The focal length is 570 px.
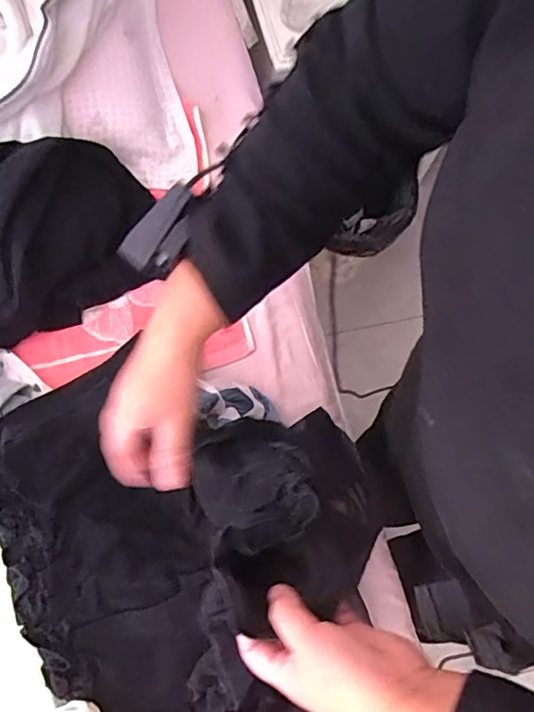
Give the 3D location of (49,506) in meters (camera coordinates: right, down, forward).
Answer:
(-0.221, 0.153, 0.555)

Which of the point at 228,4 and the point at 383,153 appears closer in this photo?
the point at 383,153

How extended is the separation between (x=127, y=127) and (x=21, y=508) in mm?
598

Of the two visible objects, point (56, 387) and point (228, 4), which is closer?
point (56, 387)

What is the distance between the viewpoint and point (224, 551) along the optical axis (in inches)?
15.73

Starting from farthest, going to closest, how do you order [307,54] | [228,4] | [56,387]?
[228,4], [56,387], [307,54]

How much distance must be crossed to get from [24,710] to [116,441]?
1.080 feet

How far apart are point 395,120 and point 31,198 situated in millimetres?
523

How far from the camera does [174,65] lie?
3.044 ft

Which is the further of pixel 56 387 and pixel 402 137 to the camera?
pixel 56 387

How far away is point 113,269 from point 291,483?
50.1cm

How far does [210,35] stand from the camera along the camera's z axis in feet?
3.272

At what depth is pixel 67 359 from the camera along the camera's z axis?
0.821 m

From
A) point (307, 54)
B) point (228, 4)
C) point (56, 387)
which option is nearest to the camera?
point (307, 54)

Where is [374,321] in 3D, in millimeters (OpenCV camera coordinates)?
(244, -75, 1376)

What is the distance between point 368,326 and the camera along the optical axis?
1.373m

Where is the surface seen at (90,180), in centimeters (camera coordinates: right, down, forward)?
(-25.0, -24.2, 79.0)

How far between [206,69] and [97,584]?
825 mm

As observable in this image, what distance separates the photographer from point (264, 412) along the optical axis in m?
0.772

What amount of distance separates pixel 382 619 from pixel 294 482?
0.392m

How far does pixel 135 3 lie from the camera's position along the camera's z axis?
0.929 meters

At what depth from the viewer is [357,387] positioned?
4.565 ft

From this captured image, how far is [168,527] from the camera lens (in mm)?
589
